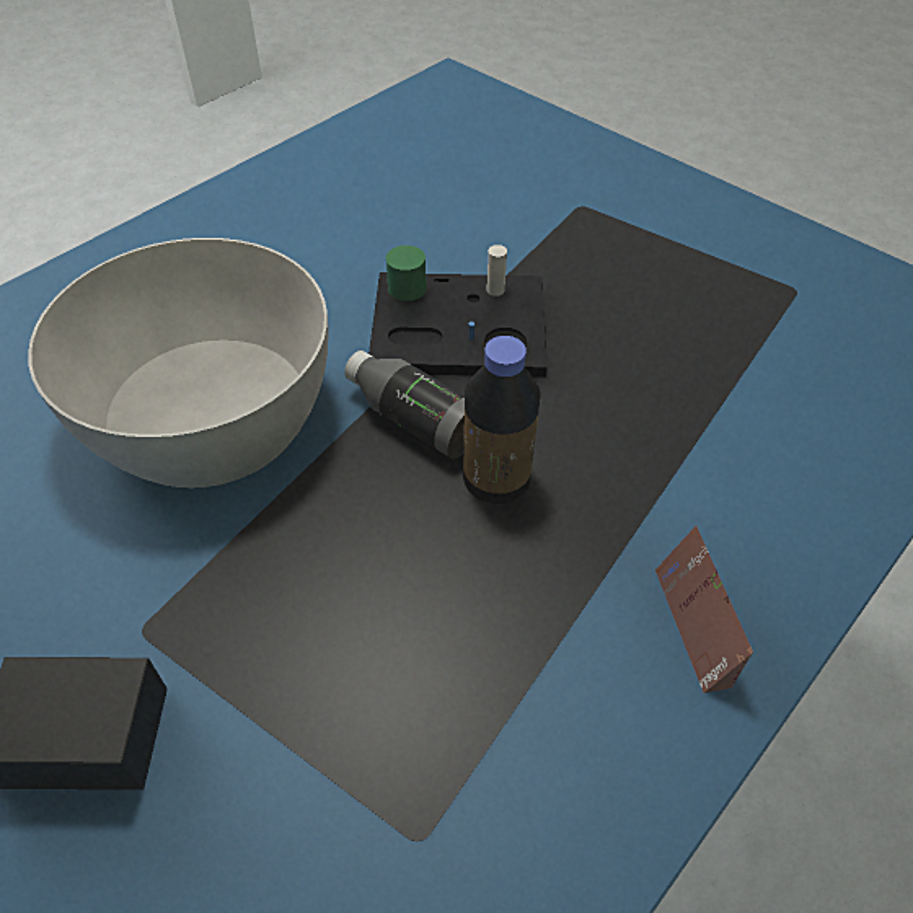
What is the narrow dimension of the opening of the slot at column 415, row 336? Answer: 25 mm.
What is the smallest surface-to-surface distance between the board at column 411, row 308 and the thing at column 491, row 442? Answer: 94 mm.
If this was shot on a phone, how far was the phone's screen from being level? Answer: 39°.
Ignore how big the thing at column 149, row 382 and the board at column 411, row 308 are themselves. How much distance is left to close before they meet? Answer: 52 mm.
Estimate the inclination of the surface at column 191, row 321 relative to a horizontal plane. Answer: 65°.
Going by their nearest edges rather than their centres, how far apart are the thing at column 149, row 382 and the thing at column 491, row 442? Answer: 125 mm.
